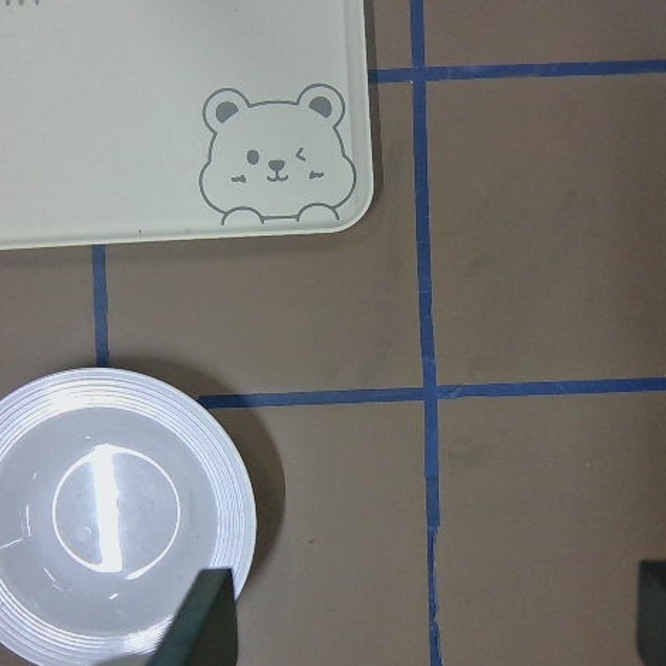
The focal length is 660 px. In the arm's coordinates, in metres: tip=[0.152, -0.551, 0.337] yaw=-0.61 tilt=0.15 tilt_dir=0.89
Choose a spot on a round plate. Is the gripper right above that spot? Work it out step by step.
Round plate: pixel (98, 486)
Where the gripper would land: (397, 433)
Error right in the image ≈ -0.223 m
Error up in the image ≈ -0.033 m
Image right, in the arm's axes = (cos(yaw), sin(yaw)) = (cos(-0.61), sin(-0.61)) = (0.820, -0.573)
Image up, in the arm's axes = (-sin(yaw), cos(yaw)) = (0.573, 0.820)
Move = error right · image right + error up · image up = -0.223 · (0.820, -0.573) + (-0.033) · (0.573, 0.820) = (-0.202, 0.101) m
Target = tip + move = (0.152, -0.551) + (-0.202, 0.101) = (-0.050, -0.450) m
Length of the move = √((-0.202)² + 0.101²) = 0.226 m
Lined up (within 0.02 m)? 0.226 ≥ 0.02, so no
